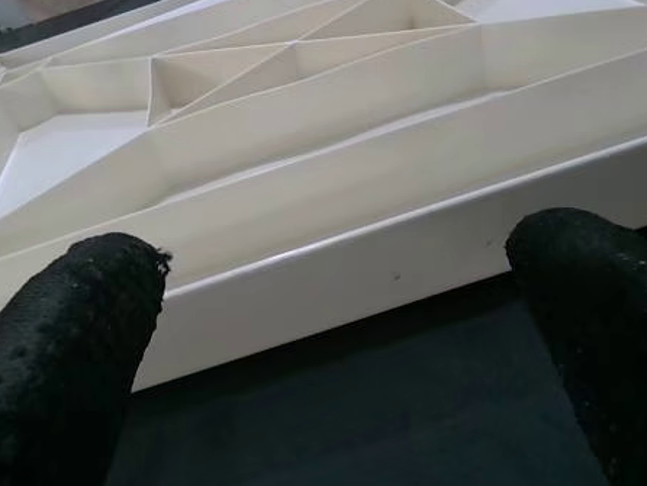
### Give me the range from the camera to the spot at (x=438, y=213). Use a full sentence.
The depth of the spot at (x=438, y=213) is 16.0 centimetres.

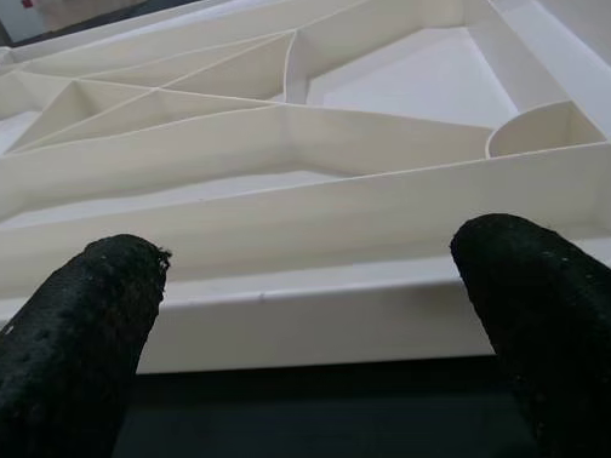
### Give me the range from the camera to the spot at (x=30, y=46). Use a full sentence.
The depth of the spot at (x=30, y=46) is 37.6 centimetres.

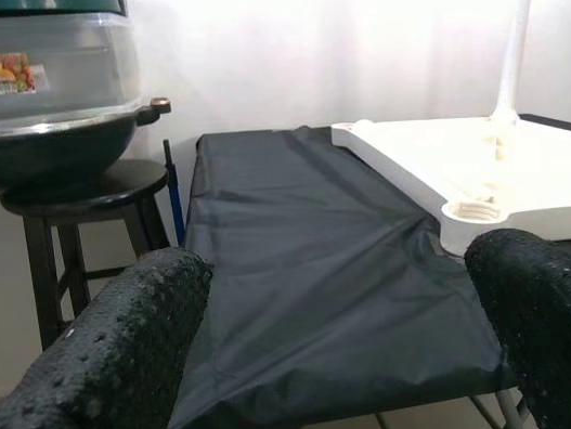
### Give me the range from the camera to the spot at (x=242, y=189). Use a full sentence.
The depth of the spot at (x=242, y=189) is 55.9 centimetres.

